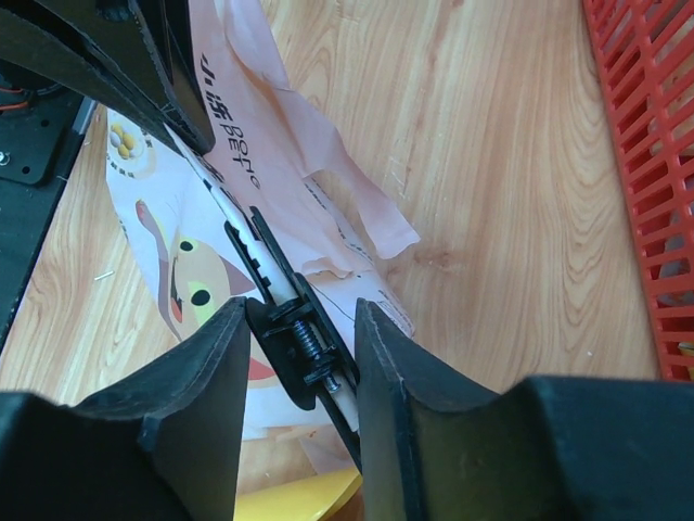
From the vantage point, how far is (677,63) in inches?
10.73

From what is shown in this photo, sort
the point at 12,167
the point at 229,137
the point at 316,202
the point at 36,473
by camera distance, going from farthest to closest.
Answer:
the point at 12,167 > the point at 316,202 > the point at 229,137 > the point at 36,473

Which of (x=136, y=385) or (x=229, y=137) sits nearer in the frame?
(x=136, y=385)

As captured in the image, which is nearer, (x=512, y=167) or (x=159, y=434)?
(x=159, y=434)

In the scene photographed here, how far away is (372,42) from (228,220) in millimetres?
272

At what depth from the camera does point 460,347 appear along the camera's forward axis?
0.325 meters

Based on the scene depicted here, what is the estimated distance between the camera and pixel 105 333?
1.040 feet

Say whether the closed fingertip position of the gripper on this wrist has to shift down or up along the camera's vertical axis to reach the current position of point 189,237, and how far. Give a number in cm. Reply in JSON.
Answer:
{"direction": "up", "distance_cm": 2.8}

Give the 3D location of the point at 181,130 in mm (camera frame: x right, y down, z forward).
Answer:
(-59, -46, 159)

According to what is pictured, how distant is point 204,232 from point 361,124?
196 mm

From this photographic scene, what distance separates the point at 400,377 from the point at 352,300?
106mm

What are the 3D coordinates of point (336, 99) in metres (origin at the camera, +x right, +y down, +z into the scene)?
(-0.009, -0.124, 0.359)

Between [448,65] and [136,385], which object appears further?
[448,65]

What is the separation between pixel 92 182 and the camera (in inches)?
13.35

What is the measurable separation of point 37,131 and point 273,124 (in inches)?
9.18

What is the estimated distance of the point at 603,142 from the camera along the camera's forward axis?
0.358m

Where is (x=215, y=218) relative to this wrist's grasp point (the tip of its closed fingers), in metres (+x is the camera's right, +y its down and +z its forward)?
(-0.035, -0.035, 0.047)

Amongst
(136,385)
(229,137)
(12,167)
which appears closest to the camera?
(136,385)

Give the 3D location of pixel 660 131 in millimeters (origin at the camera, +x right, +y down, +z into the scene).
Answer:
(183, -75, 289)

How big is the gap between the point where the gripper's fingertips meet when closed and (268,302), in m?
0.006

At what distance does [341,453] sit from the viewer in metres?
0.306

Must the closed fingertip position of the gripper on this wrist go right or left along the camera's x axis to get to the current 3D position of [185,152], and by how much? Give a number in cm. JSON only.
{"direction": "left", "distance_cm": 3.8}

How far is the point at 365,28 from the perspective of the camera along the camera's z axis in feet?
1.223

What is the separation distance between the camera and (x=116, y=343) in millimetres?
316

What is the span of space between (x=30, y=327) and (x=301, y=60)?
0.944 ft

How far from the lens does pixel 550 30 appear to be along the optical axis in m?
0.376

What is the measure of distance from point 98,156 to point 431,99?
10.28 inches
